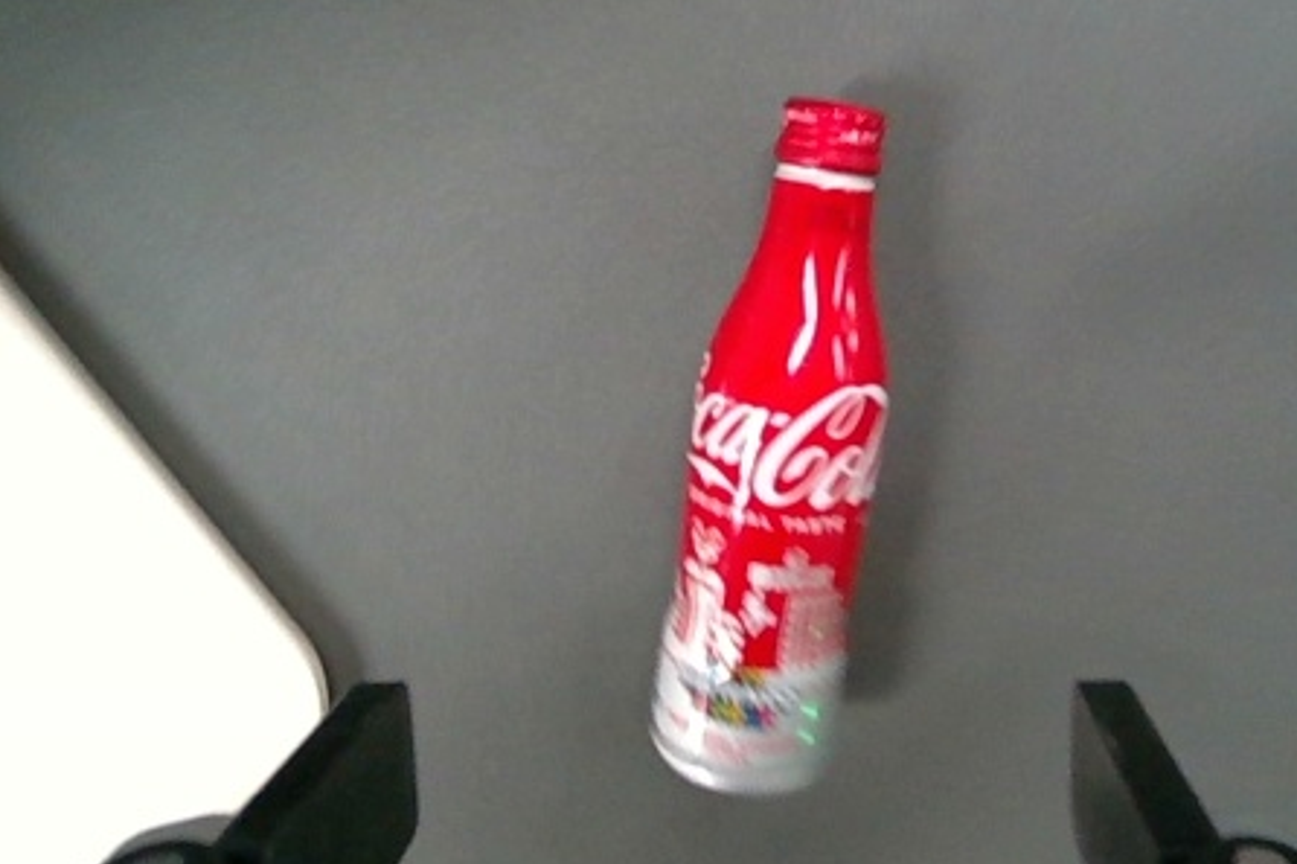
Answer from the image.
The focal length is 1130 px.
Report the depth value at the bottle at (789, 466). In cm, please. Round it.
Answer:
27 centimetres.
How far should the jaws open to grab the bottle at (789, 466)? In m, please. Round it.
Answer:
0.05 metres.
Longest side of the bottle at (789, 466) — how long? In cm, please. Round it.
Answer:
18 centimetres.
